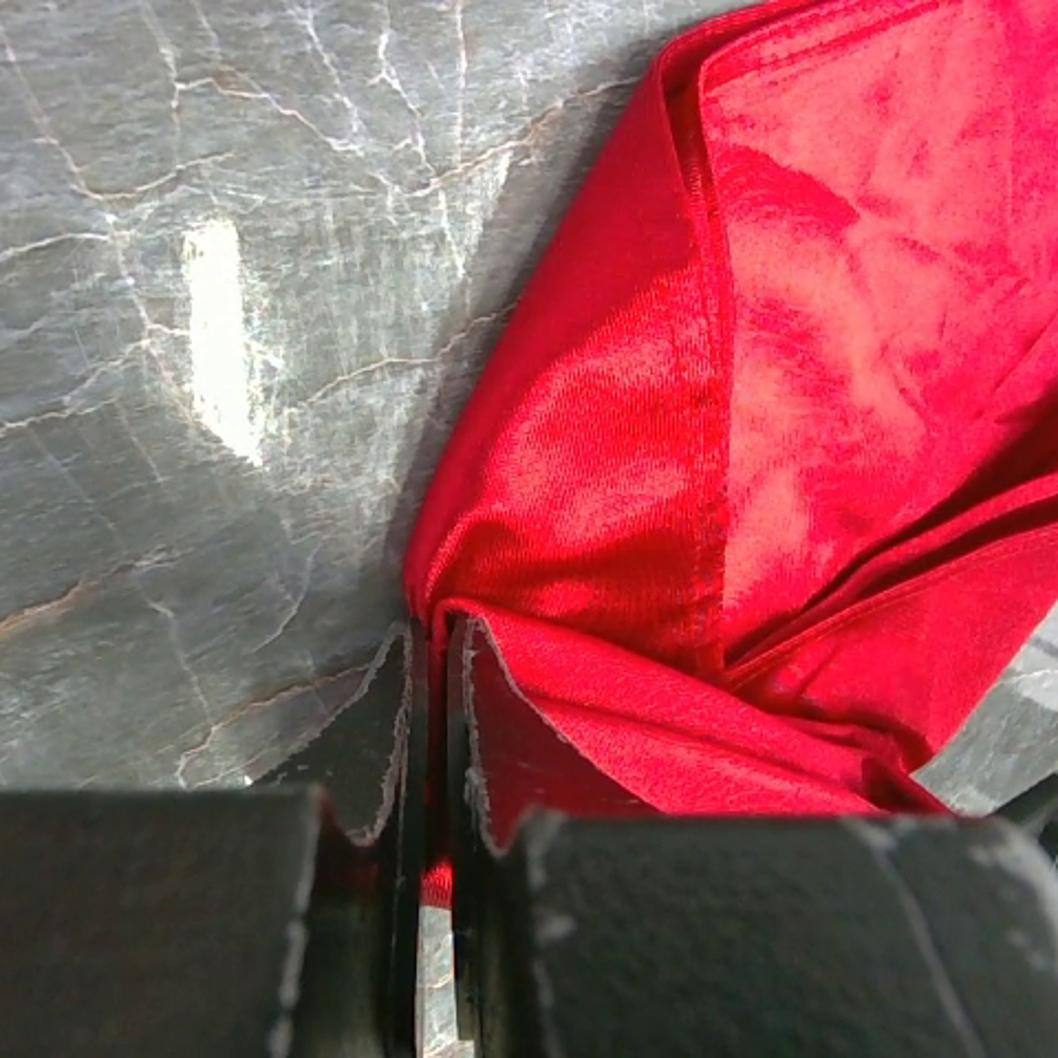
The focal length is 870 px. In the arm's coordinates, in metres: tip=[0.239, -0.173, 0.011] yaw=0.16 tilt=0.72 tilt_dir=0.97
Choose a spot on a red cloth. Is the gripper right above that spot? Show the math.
Red cloth: at (799, 439)
Going straight down, the gripper lands at: (427, 628)
Offset right in the image: about 0.094 m
Offset up in the image: about 0.021 m
Image right, in the arm's axes = (cos(yaw), sin(yaw)) = (cos(0.16), sin(0.16)) = (0.987, 0.159)
Image up, in the arm's axes = (-sin(yaw), cos(yaw)) = (-0.159, 0.987)
Move = offset right * image right + offset up * image up = 0.094 * (0.987, 0.159) + 0.021 * (-0.159, 0.987) = (0.089, 0.036) m
Target = tip + move = (0.239, -0.173) + (0.089, 0.036) = (0.328, -0.137) m
Distance to move = sqrt(0.089^2 + 0.036^2) = 0.096 m
Lined up (within 0.02 m)? 0.096 >= 0.02, so no
